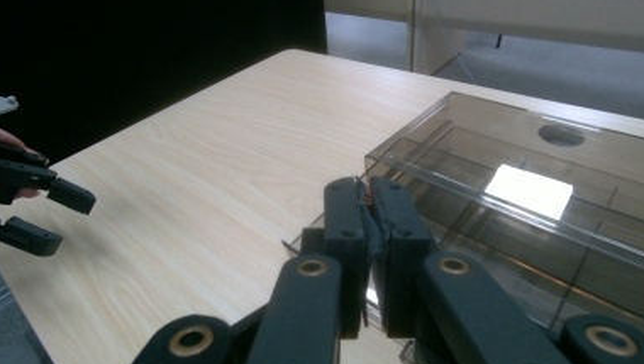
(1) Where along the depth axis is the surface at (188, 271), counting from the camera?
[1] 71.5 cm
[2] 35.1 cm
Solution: [2] 35.1 cm
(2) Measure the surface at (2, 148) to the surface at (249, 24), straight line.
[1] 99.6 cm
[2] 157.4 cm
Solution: [1] 99.6 cm
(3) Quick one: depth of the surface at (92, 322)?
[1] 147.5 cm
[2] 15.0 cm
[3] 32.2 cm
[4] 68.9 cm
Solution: [3] 32.2 cm
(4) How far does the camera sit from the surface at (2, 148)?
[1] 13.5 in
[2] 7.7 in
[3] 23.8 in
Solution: [1] 13.5 in
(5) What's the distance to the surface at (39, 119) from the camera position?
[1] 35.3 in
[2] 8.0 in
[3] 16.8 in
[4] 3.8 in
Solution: [1] 35.3 in
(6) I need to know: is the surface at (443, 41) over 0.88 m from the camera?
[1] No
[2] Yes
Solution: [2] Yes
